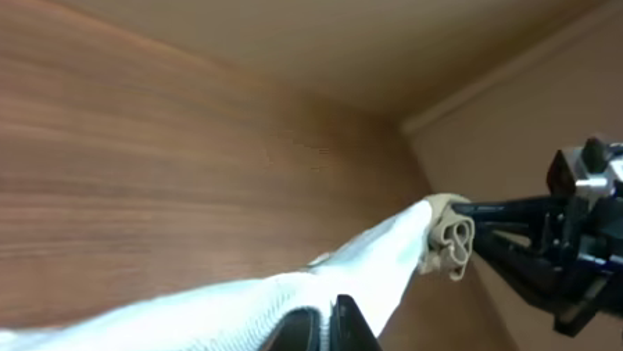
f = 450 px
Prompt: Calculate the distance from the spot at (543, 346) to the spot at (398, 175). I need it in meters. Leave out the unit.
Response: 0.398

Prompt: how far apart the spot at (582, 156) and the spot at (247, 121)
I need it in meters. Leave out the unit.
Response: 0.407

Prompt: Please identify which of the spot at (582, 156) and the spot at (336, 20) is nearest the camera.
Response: spot at (582, 156)

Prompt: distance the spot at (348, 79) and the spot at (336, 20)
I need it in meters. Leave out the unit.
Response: 0.157

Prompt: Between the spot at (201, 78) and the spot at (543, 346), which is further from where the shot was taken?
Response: spot at (543, 346)

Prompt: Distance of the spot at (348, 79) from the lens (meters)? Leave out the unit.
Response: 0.780

